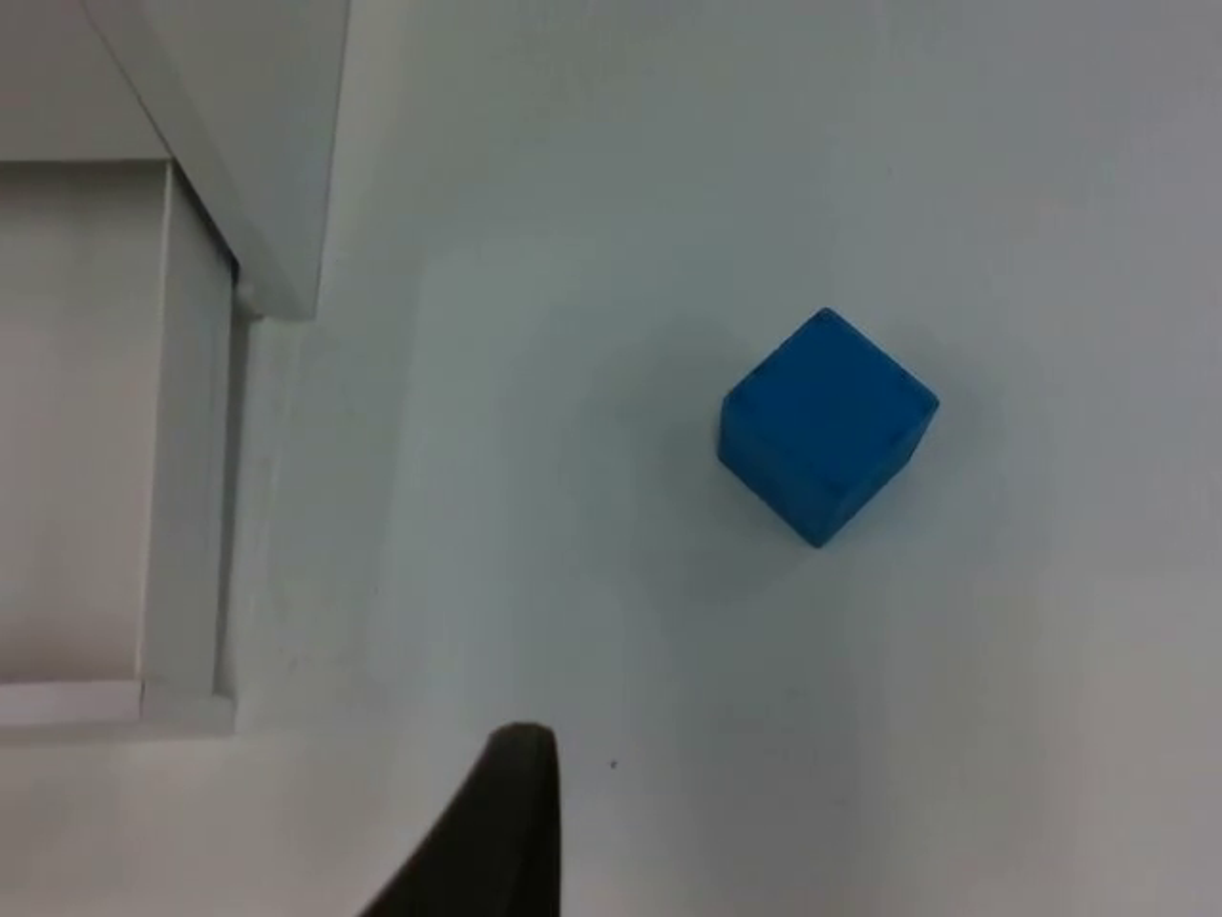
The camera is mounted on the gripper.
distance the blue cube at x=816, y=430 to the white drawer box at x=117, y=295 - 25.3 cm
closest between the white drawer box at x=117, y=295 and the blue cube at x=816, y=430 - the blue cube
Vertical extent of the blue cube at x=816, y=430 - 5.0 cm
